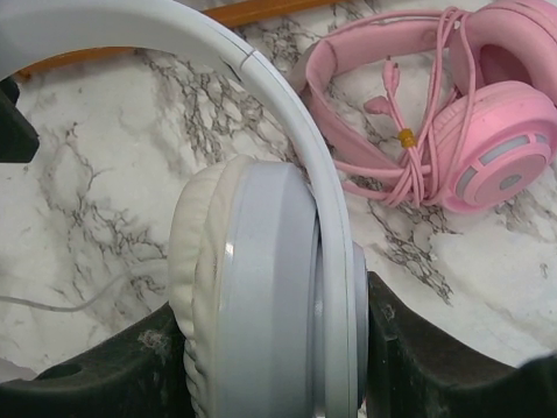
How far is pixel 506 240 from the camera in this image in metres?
0.352

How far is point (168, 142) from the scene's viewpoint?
39.3 centimetres

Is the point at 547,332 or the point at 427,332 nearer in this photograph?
the point at 427,332

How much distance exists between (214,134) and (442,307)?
232mm

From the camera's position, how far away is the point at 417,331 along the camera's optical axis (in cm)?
8.9

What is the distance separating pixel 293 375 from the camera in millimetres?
93

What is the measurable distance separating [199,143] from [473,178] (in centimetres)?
22.0

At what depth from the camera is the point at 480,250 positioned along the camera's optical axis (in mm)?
349

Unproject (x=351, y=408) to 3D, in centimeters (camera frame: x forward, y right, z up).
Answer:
(9.7, 1.6, -4.3)

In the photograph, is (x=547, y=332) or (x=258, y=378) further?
(x=547, y=332)

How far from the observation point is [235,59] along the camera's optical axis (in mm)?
128

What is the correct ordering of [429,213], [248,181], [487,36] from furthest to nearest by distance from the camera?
[429,213]
[487,36]
[248,181]

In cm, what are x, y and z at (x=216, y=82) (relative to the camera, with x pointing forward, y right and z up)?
(41.3, -5.5, 11.2)

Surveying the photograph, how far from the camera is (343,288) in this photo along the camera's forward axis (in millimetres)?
103

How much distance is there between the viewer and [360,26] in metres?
0.375

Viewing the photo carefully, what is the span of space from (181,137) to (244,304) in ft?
1.052

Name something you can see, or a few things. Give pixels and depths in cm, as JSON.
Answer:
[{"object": "pink headphones", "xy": [486, 114], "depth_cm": 27.9}]

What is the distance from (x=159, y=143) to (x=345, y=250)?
315mm
